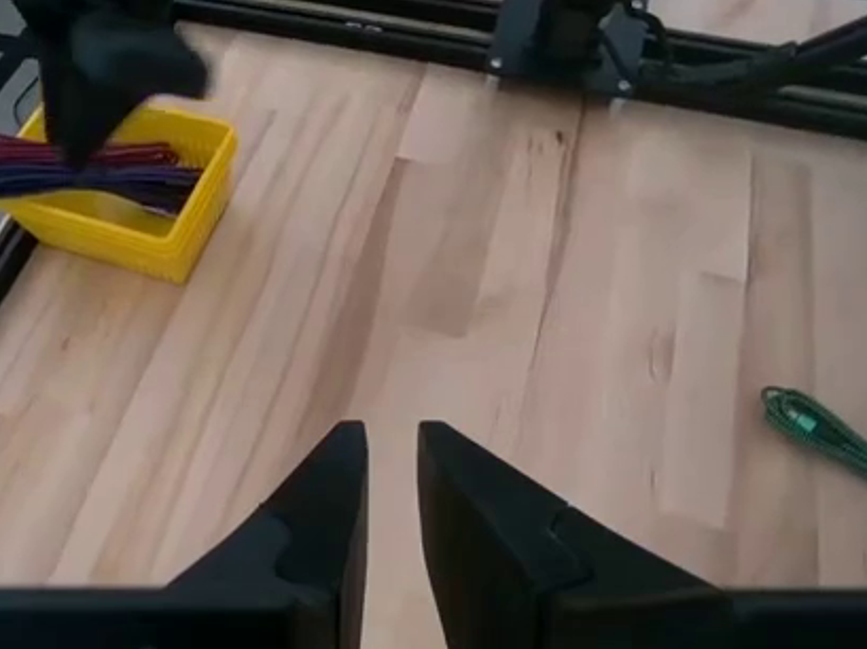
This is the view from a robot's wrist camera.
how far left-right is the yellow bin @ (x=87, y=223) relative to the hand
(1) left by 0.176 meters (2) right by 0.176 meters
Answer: (1)
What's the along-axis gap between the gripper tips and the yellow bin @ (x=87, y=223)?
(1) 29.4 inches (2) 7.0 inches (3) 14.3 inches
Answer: (3)
